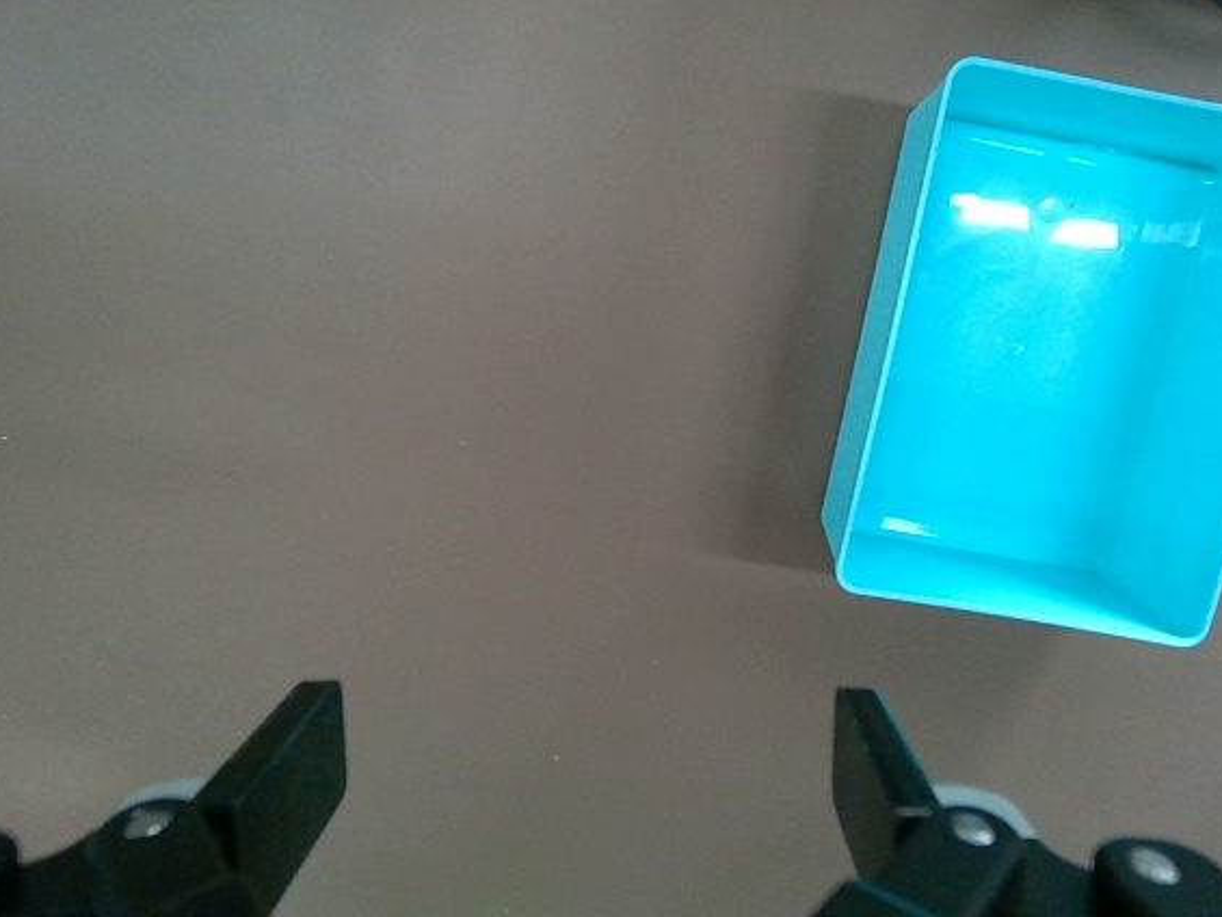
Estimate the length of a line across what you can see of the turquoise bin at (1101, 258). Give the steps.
True span ≈ 31.9 cm
Edges: (1023, 618), (1139, 90)
Span in the image = √((1139 - 1023)² + (618 - 90)²) = 541 px
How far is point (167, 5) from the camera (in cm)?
55.5
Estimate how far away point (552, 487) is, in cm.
60.9
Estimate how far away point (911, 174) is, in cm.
52.1
